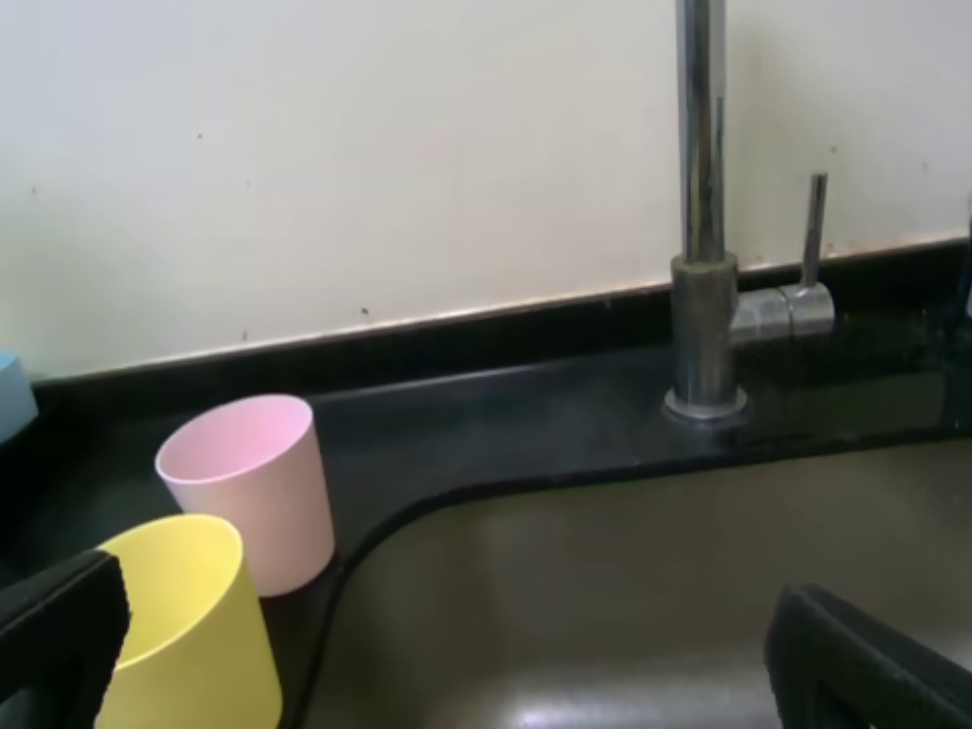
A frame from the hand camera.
Alignment to the yellow cup seen at [195, 679], two components please: lateral and vertical. Answer in a sentence. The offset is 3.4 inches to the left and 4.7 inches down.
Which way should I jog the tool to line it up with the pink cup seen at [231, 454], left or right? Answer in a sentence. I'd say left.
How far does the TCP still need to travel forward to reach the level of the chrome faucet? Tell me briefly. Estimated 11.6 inches.
